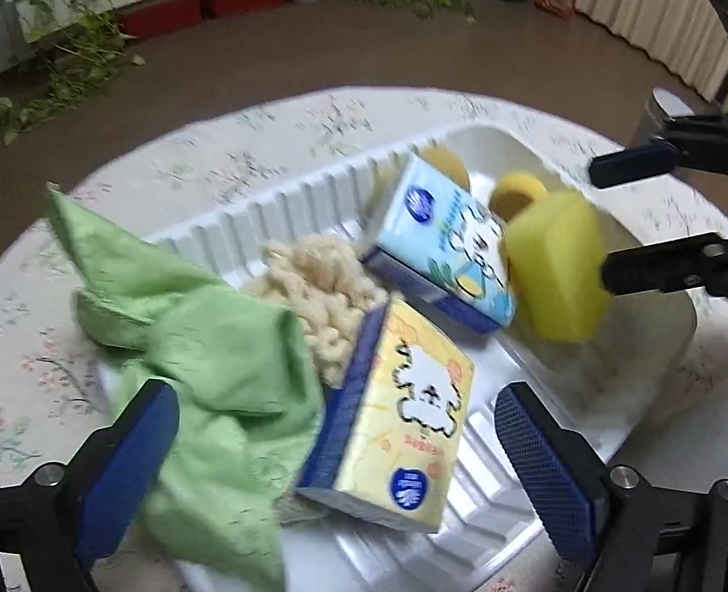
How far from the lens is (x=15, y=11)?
2.862 feet

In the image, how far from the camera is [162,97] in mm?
1090

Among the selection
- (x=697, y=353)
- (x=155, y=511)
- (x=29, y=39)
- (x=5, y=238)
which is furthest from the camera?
(x=29, y=39)

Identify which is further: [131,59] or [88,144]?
[131,59]

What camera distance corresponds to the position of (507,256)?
0.201 meters

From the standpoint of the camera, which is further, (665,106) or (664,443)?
(665,106)

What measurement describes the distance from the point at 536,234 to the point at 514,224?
0.052 feet

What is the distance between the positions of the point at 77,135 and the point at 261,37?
2.533ft

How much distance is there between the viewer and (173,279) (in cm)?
15.8

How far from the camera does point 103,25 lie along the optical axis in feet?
3.366

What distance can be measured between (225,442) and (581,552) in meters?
0.104

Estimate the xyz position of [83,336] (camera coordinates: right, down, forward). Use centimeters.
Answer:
(-14.8, 2.4, 19.1)

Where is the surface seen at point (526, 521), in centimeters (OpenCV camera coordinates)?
(6.1, 8.4, 13.5)

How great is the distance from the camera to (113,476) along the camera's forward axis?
2.83 inches

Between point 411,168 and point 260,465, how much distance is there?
14.6cm

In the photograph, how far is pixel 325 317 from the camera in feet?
0.578

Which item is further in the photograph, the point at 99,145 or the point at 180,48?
the point at 180,48

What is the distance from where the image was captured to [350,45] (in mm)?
1359

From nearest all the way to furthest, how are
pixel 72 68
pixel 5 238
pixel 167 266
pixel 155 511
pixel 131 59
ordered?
pixel 155 511 < pixel 167 266 < pixel 5 238 < pixel 72 68 < pixel 131 59

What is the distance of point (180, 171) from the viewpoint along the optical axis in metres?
0.266

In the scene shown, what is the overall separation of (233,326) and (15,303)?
0.170 m

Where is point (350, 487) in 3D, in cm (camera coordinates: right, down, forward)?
(-0.3, 6.0, 12.5)
